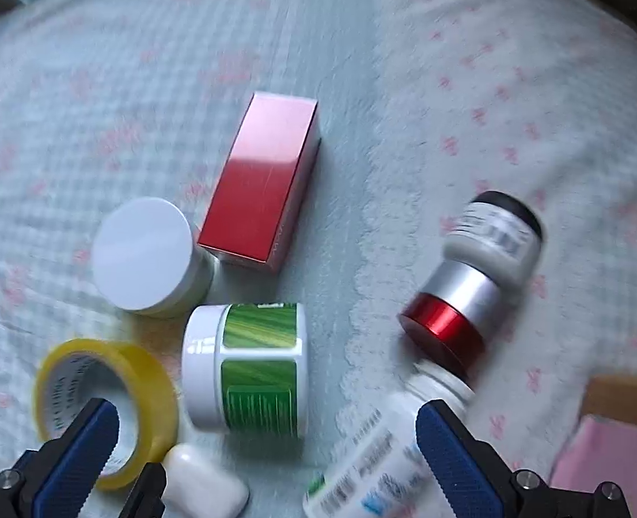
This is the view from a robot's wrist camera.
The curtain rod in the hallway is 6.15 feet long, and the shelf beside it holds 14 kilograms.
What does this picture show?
Several small containers, a shiny red box and a roll of yellow tape lie on a patterned cloth, with gripper fingers at the bottom edge.
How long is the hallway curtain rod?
6.15 feet
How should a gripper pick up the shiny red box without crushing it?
Gently, by its opposite long sides
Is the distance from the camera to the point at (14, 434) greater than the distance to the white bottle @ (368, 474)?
Yes
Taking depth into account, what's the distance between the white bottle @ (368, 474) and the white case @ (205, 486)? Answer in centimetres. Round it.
10 cm
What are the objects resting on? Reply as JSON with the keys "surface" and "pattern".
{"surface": "cloth", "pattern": "pale checks and small pink prints"}
